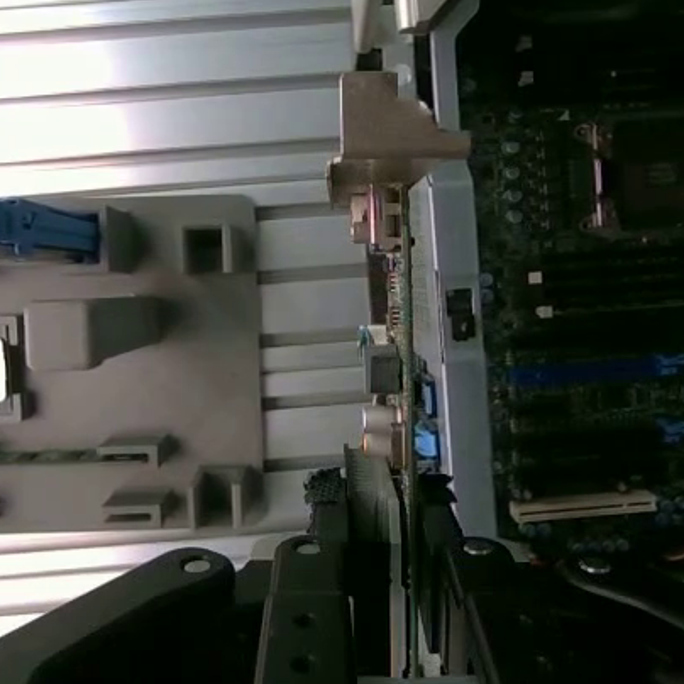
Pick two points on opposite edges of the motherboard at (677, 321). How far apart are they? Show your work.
Physical size ≈ 31.2 cm
Opposite edges: (672, 19), (681, 537)
Size in the image = √((681 − 672)² + (537 − 19)²) = 518 px
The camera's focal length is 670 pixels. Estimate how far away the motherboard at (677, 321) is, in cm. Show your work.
Distance = focal length × physical size ÷ size in the image = 670 × 31.2 ÷ 518 = 40.4 cm
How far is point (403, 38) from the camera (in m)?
0.26
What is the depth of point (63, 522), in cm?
41.5
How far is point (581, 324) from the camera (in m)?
0.40
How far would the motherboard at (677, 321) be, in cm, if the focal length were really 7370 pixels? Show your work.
Distance = focal length × physical size ÷ size in the image = 7370 × 31.2 ÷ 518 = 443.9 cm
